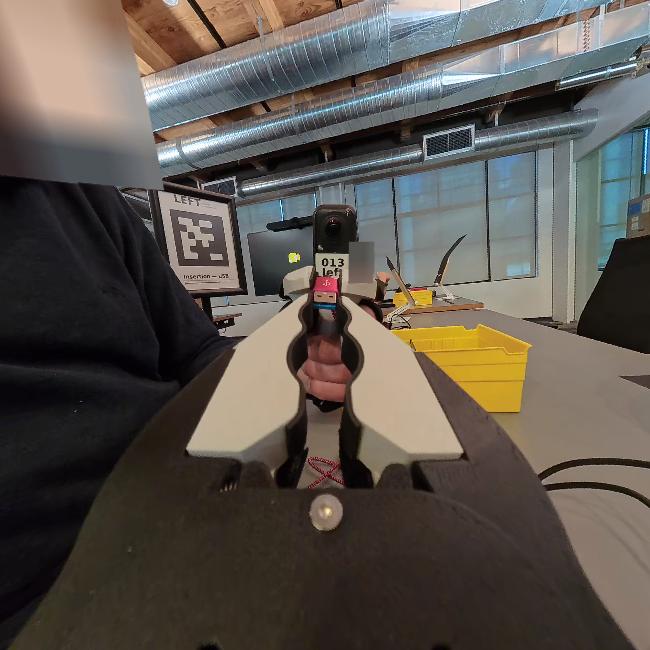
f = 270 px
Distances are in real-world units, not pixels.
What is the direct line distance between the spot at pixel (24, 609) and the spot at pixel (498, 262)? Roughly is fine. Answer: That's roughly 5.7 m.
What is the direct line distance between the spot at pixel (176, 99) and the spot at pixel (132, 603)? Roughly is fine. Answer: That's roughly 3.7 m.
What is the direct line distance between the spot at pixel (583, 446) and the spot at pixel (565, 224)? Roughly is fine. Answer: That's roughly 5.4 m.
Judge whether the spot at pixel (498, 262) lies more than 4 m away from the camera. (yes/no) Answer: yes
